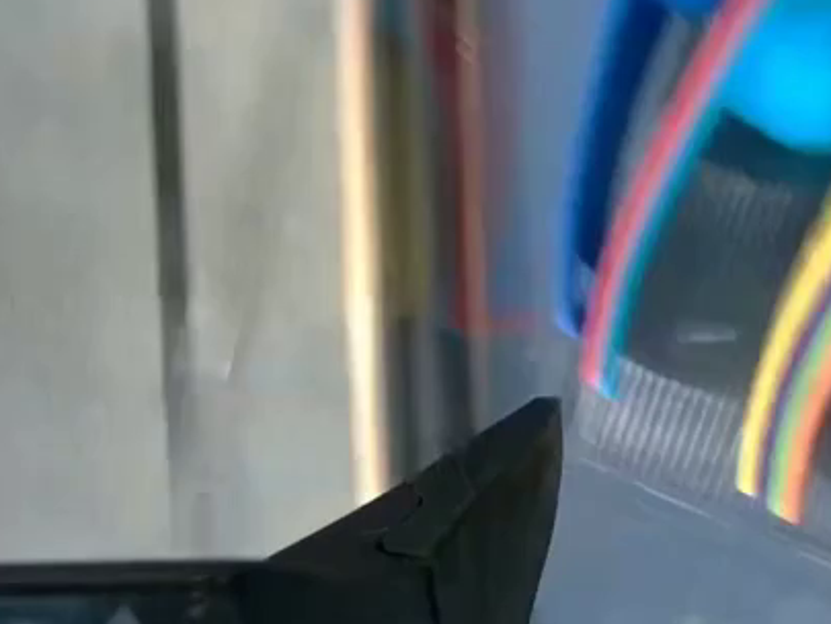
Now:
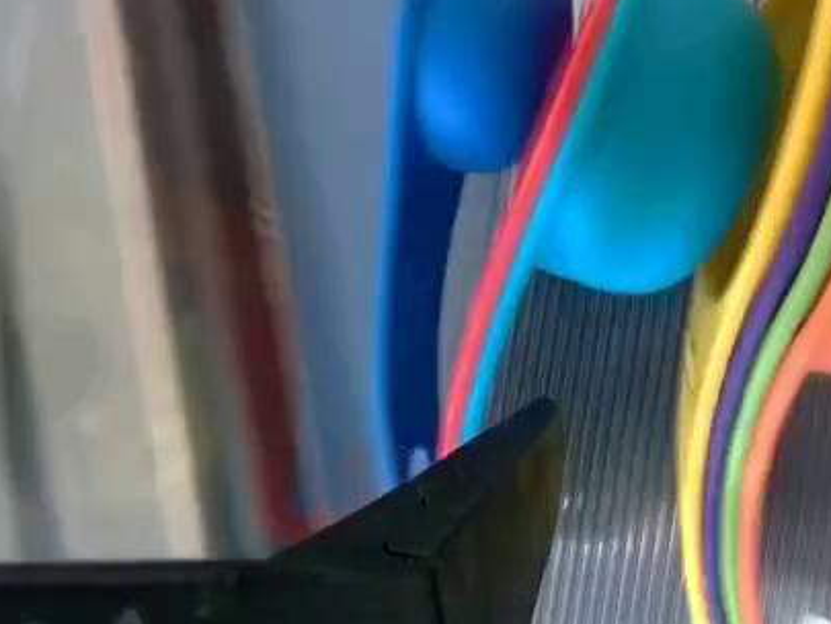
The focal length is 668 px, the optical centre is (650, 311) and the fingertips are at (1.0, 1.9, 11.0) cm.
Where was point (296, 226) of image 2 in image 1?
[495, 52]
